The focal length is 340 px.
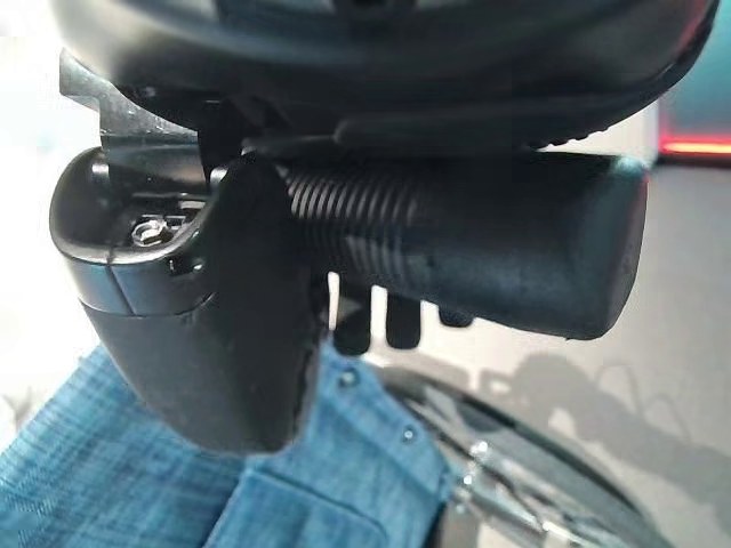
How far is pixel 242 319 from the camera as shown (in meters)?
0.067

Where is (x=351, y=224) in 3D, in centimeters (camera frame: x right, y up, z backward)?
(-0.3, 1.4, -7.7)

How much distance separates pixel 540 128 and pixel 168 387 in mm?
87

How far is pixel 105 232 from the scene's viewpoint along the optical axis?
2.42 inches

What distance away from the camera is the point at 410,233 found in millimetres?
72

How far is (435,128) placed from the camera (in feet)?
0.198

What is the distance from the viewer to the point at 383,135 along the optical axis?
6.4 cm

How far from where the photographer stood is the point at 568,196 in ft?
0.205

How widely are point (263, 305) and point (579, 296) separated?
0.061 metres

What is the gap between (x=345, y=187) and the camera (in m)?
0.079

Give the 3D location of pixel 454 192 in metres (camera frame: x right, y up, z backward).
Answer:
(0.018, 0.019, -0.070)

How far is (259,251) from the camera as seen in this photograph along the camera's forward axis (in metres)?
0.069

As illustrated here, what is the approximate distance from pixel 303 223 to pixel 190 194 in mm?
25

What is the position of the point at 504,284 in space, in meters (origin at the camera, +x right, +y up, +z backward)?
(0.027, 0.000, -0.067)

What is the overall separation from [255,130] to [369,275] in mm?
39

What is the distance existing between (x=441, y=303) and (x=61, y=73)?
8.1cm

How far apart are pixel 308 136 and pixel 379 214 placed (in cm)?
2.2

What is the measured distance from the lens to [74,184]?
64mm
